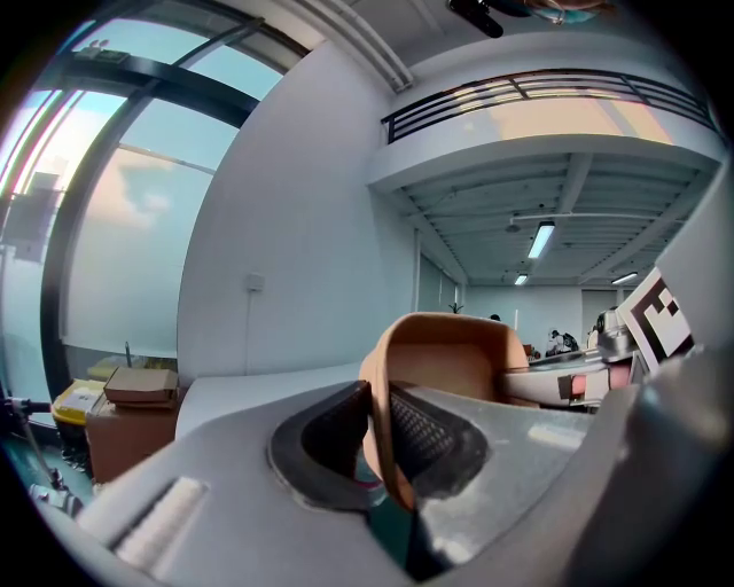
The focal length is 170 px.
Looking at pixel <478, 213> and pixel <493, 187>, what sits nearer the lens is pixel <493, 187>.
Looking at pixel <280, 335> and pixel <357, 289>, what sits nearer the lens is pixel <280, 335>.
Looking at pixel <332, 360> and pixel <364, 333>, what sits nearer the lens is pixel <332, 360>.
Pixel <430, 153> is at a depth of 1.11 m.
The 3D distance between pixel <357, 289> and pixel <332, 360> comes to 0.61 m.
